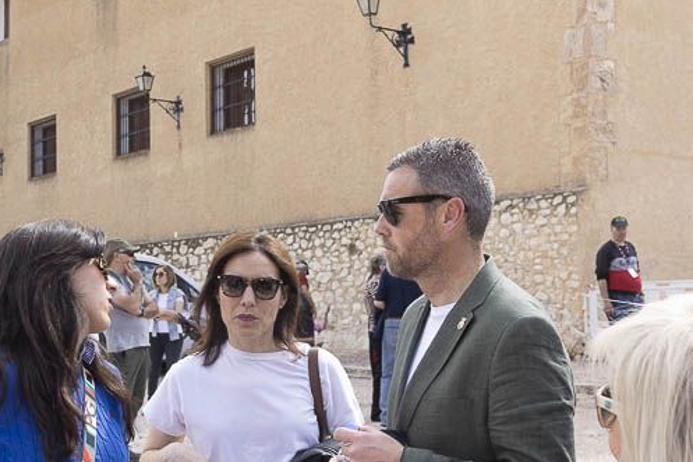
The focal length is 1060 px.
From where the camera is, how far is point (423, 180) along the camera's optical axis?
7.84 feet

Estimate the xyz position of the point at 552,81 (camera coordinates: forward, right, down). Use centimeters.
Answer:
(1219, 238, -171)

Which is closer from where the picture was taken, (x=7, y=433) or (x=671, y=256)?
(x=7, y=433)

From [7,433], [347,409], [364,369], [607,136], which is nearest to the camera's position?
[7,433]

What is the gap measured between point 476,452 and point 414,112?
38.8 ft

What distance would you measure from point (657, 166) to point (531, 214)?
5.27 feet

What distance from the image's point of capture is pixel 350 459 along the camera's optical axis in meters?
2.14

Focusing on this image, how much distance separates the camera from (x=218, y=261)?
3016mm

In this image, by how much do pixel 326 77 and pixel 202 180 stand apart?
3.30 meters

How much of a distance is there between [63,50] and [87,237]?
19.0 metres

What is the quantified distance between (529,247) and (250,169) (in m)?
5.51

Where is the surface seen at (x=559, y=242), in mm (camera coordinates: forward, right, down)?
(12018, 2439, 131)

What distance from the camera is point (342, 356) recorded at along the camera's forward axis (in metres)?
15.1

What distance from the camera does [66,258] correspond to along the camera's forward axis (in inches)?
103

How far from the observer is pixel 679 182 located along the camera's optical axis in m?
12.6

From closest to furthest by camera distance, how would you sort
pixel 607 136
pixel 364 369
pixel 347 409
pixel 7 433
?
pixel 7 433
pixel 347 409
pixel 607 136
pixel 364 369

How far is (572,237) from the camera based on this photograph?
11843 millimetres

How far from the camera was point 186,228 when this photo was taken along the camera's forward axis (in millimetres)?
17529

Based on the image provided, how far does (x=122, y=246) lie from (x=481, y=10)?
22.9 feet

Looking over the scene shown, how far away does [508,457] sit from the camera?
2.07 metres

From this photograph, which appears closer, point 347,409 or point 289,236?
point 347,409

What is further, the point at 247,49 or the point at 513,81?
the point at 247,49

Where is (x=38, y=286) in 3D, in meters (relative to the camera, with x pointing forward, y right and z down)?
(2.56, -0.73, 0.13)
